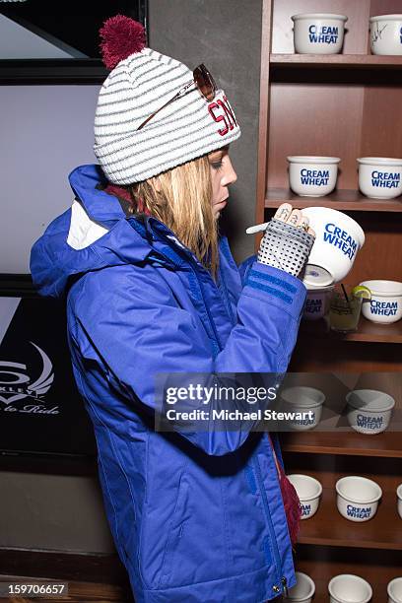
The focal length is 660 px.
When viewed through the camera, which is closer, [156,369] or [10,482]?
[156,369]

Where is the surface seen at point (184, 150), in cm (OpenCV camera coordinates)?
(-3, -27, 116)

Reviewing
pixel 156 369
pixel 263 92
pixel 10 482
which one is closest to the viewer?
pixel 156 369

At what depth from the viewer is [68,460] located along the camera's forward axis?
89.7 inches

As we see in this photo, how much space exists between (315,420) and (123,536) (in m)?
0.71

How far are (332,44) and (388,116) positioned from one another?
324 mm

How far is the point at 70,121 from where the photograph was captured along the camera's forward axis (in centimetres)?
198

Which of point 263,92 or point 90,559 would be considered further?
point 90,559

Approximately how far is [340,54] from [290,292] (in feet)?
2.24

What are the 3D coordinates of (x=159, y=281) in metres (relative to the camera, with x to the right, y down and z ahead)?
(-0.07, -0.03, 1.14)

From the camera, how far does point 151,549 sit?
1.24 metres

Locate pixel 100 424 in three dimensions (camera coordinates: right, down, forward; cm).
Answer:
(-20, 24, 129)

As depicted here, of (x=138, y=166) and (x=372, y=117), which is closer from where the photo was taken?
(x=138, y=166)

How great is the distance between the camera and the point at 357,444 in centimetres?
186

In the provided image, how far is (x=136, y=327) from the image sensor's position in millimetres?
1078

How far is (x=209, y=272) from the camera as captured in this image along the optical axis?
4.02 feet

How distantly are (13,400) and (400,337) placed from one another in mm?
1272

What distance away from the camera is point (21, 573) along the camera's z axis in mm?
2365

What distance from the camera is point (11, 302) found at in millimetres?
2146

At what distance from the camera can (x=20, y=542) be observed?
7.92ft

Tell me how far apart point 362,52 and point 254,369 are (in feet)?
3.44

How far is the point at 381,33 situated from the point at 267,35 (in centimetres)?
28

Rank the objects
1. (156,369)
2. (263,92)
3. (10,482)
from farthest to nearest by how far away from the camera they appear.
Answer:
(10,482)
(263,92)
(156,369)
